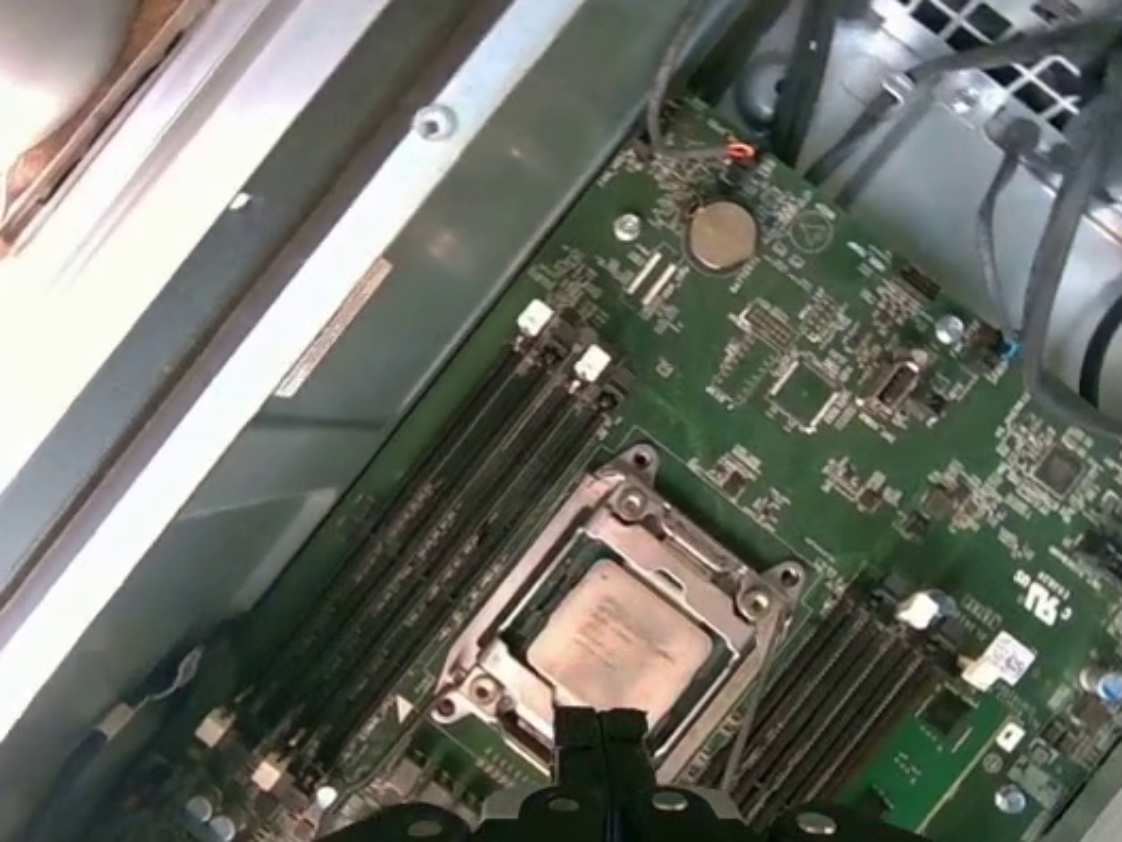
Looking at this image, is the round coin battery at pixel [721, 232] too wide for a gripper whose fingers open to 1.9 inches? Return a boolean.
false
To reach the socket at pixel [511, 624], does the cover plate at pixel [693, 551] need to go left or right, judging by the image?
left
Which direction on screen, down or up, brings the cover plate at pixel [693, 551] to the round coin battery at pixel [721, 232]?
up
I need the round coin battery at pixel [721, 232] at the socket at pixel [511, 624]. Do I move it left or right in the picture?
left
